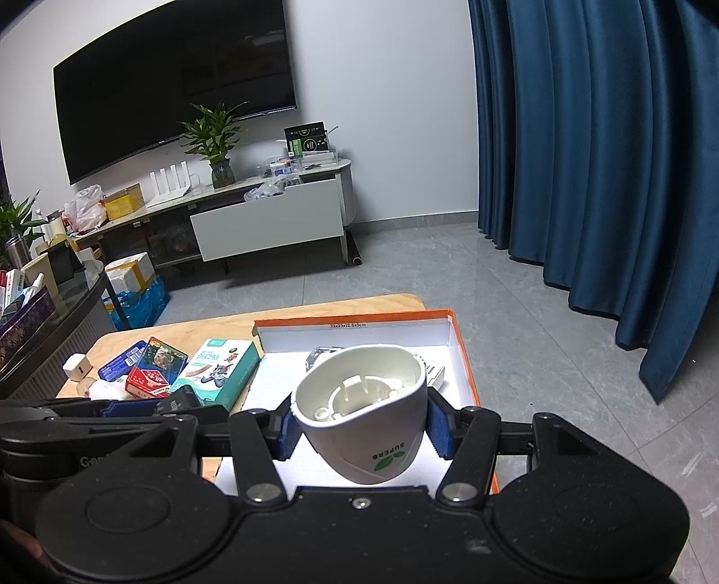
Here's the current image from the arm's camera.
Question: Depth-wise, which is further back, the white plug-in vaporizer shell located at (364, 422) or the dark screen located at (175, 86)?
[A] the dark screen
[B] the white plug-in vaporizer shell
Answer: A

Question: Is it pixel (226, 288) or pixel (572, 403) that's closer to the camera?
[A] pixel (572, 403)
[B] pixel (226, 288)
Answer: A

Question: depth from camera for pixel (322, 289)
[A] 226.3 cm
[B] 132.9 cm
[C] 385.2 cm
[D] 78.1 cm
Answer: B

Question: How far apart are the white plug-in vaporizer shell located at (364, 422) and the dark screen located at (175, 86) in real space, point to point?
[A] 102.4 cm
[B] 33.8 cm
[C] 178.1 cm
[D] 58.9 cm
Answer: C

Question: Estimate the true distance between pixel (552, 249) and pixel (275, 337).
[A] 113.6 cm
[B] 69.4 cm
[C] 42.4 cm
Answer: A

